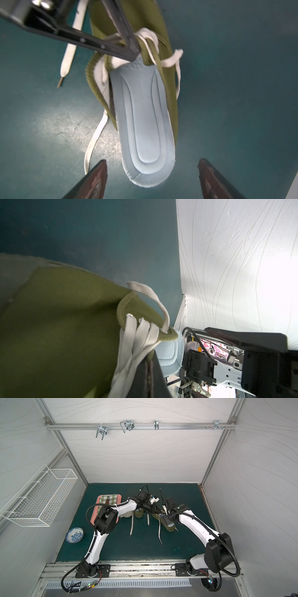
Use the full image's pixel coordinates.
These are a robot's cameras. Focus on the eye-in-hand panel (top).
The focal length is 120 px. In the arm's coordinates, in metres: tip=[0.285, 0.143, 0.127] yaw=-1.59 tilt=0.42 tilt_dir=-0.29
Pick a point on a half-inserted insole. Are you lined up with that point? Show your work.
Half-inserted insole: pixel (143, 116)
Where the gripper would land: (145, 144)
Offset right in the image ≈ -0.003 m
Offset up in the image ≈ 0.030 m
Image right, in the arm's axes = (cos(yaw), sin(yaw)) = (cos(-1.59), sin(-1.59)) = (-0.019, -1.000)
Image up, in the arm's axes = (-sin(yaw), cos(yaw)) = (1.000, -0.019)
Move = offset right * image right + offset up * image up = -0.003 * (-0.019, -1.000) + 0.030 * (1.000, -0.019) = (0.030, 0.002) m
Goal = tip + move = (0.285, 0.143) + (0.030, 0.002) = (0.315, 0.145) m
Distance to move = sqrt(0.030^2 + 0.002^2) = 0.030 m
Lined up (within 0.02 m)? 0.030 >= 0.02, so no
